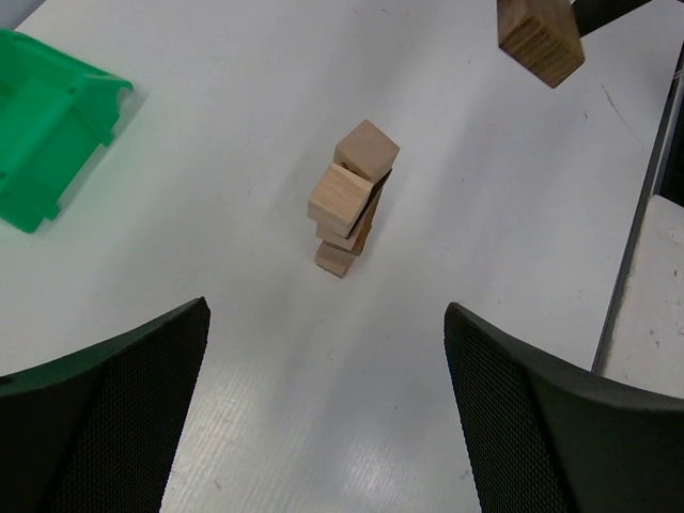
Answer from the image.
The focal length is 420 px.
how far left-right is the wood block tower at pixel (345, 198) relative to the hand
(in cm) Format: JSON Count right as positive.
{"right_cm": 0.8}

From the tips of the fingers, how far forward along the approach axis is the wood block tower at pixel (345, 198)? (in cm) Format: JSON
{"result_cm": 10.8}

Relative to the hand, does the light tan cube at pixel (367, 152) fall on the left or right? Format: JSON
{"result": "right"}

how far is the light tan cube at pixel (367, 152) in front of gripper along the direction its pointing
(in cm) Format: JSON
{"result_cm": 14.0}

